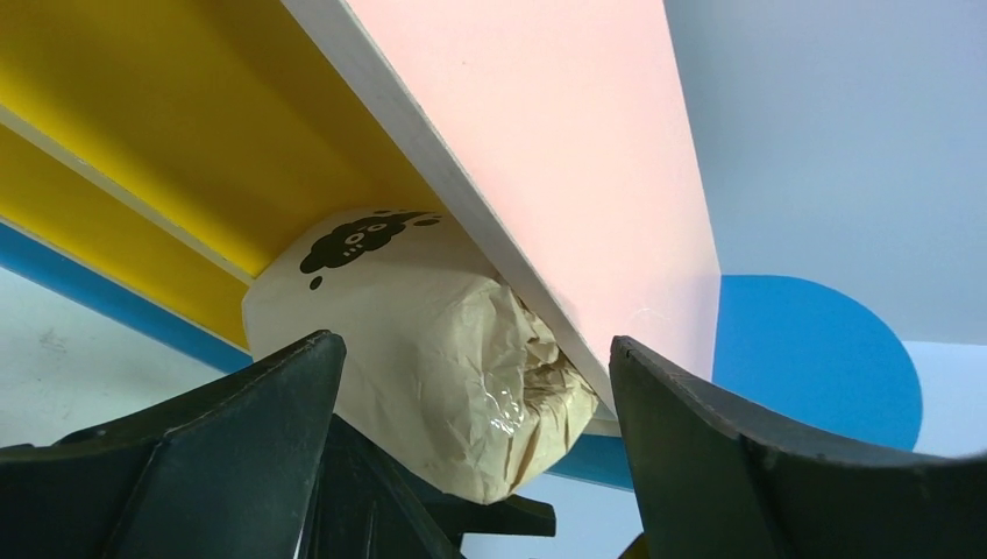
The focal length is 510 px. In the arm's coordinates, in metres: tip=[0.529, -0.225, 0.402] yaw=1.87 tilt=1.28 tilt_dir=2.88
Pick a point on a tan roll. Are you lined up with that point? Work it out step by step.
Tan roll: at (407, 351)
Going straight down, the gripper lands at: (470, 342)
Gap right in the picture: about -0.006 m
Gap up in the picture: about -0.002 m
Picture right, in the arm's axes = (cos(yaw), sin(yaw)) = (cos(1.87), sin(1.87)) = (-0.295, 0.956)
Picture up, in the arm's axes = (-sin(yaw), cos(yaw)) = (-0.956, -0.295)
Move = gap right * picture right + gap up * picture up = -0.006 * (-0.295, 0.956) + (-0.002) * (-0.956, -0.295) = (0.004, -0.005) m
Goal = tip + move = (0.529, -0.225) + (0.004, -0.005) = (0.533, -0.230) m
Distance to move = sqrt(0.004^2 + (-0.005)^2) = 0.006 m
Lined up (within 0.02 m)? 0.006 < 0.02, so yes
